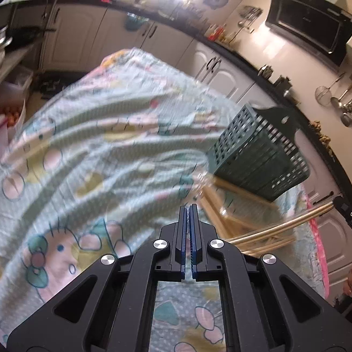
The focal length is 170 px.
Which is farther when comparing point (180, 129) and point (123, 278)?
point (180, 129)

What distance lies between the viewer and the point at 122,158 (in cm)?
20.9

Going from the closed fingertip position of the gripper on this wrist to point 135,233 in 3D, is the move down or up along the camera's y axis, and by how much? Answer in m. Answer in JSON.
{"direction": "down", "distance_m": 0.027}

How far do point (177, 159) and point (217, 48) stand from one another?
1.217 meters

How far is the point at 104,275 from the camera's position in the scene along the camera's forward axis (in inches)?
2.19

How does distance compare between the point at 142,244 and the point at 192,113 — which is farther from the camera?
the point at 192,113

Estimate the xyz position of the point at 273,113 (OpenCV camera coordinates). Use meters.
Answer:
(0.171, -0.111, 0.244)

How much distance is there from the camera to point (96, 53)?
95.6 cm

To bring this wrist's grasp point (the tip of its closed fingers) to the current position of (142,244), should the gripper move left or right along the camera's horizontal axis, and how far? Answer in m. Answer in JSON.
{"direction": "left", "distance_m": 0.042}

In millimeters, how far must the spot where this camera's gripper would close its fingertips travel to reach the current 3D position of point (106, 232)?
80

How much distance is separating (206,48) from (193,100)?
3.485 ft

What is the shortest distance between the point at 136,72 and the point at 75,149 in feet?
1.044

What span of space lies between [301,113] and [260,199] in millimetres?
1225

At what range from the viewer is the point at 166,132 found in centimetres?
28.4

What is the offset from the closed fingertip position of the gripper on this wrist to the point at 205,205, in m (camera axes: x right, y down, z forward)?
(0.035, 0.010, 0.101)

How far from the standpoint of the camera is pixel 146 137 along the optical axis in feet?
0.836

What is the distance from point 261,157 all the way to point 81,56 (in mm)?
1460

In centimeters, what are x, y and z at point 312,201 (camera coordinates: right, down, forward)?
(67.7, 13.2, 62.1)

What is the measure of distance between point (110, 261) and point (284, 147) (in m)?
0.359

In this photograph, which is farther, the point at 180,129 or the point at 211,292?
the point at 180,129

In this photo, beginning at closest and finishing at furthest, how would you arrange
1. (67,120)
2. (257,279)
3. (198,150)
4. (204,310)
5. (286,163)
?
(257,279), (204,310), (67,120), (286,163), (198,150)

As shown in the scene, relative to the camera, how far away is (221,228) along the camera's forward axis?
21.9 cm

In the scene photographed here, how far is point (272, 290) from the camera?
0.045 meters

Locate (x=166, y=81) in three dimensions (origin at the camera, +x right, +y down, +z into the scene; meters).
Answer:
(-0.030, -0.270, 0.424)

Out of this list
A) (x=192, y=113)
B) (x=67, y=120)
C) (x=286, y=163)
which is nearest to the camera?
(x=67, y=120)

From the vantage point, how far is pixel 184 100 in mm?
402

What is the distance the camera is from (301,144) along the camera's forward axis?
65.3 cm
